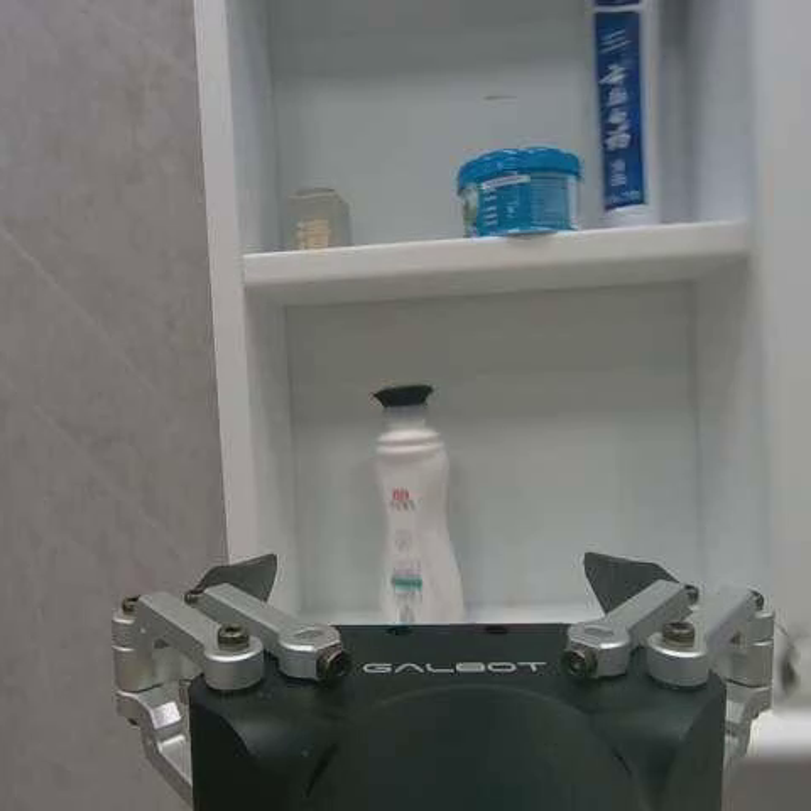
How broad is the blue jar at pixel (522,190)? [centimetres]
=> about 6.2 centimetres
Estimate the real-world distance between the black cap and the blue jar at pixel (522,190). [centimetres]
=> about 12.6 centimetres
Looking at this photo, what's the depth of the small jar at pixel (315,218)? [centimetres]
=> about 38.3 centimetres
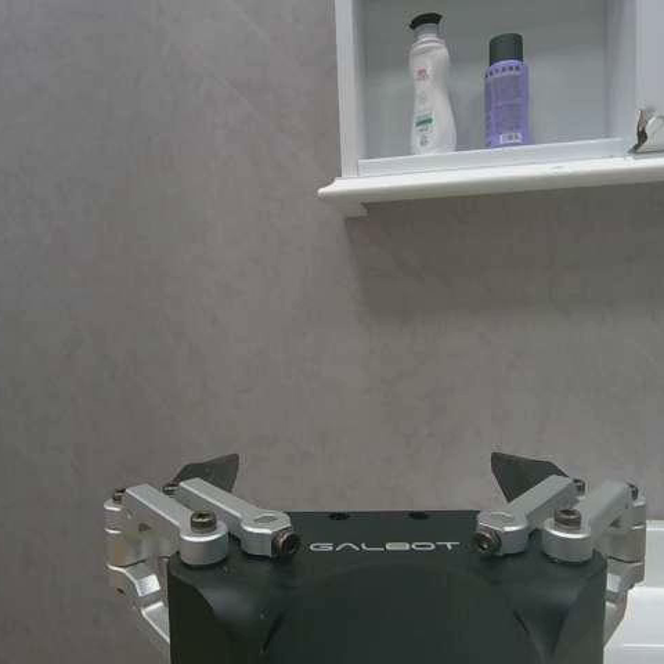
How broad is the purple bottle at pixel (504,93)? [centimetres]
=> about 4.3 centimetres
Estimate the real-world distance between the white pump bottle at pixel (430,83) and the purple bottle at pixel (504,93). [centimetres]
=> about 7.5 centimetres
Looking at this photo, what's the depth of the purple bottle at pixel (504,93)? [centimetres]
=> about 55.3 centimetres
